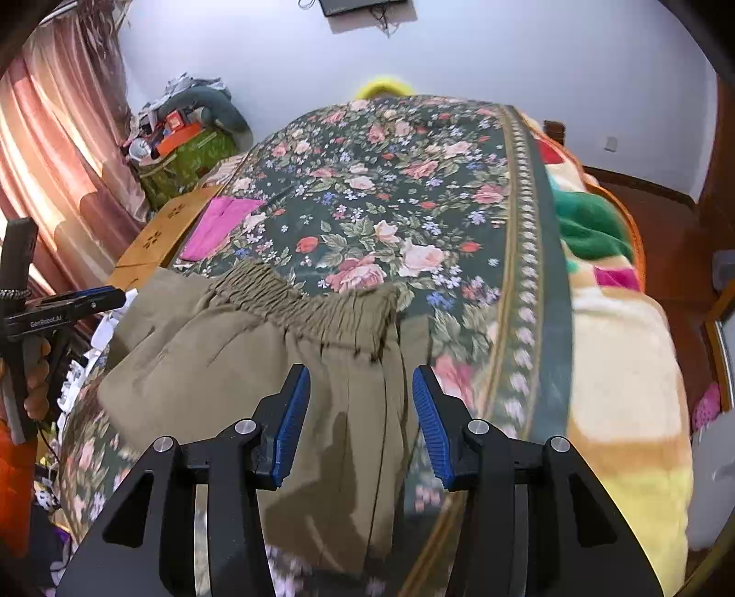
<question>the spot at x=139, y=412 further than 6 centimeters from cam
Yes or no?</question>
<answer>Yes.</answer>
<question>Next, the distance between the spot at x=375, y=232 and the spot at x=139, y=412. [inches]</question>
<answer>11.9 inches.</answer>
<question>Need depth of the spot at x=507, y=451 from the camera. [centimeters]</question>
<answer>6.3 centimeters.</answer>
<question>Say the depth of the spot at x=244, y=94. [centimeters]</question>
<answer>124.7 centimeters.</answer>
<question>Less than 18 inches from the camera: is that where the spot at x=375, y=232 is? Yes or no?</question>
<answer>Yes.</answer>
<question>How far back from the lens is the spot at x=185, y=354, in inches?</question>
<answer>6.9 inches.</answer>
